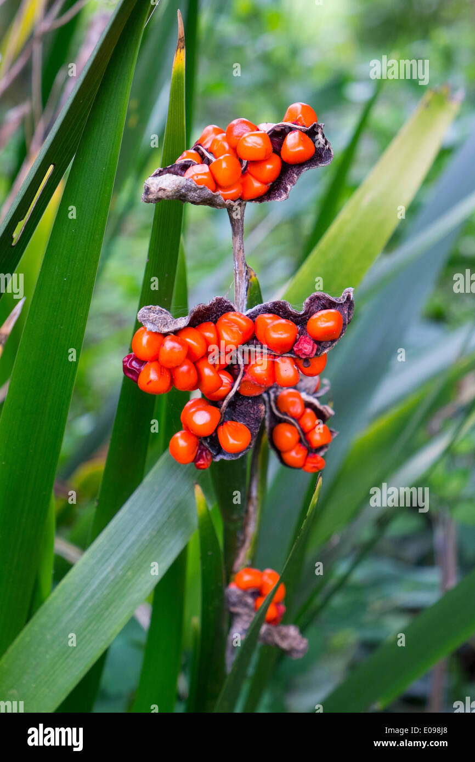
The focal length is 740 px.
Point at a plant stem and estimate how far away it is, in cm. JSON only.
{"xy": [238, 255], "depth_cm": 19.4}
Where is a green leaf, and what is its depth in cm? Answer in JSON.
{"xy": [258, 619], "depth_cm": 20.3}
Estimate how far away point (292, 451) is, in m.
0.21
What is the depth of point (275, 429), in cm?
21.0
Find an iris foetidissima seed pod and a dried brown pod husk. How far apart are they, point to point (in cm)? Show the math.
Iris foetidissima seed pod: at (250, 375), depth ≈ 18.8 cm
Dried brown pod husk: at (204, 197), depth ≈ 17.7 cm
Gap in the image plane ≈ 4.4 cm
Depth gap = 18.8 − 17.7 = 1.1 cm
Straight-line distance = √(gap in the image plane² + depth gap²) = √(4.4² + 1.1²) = 4.5 cm
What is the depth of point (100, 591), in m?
0.21
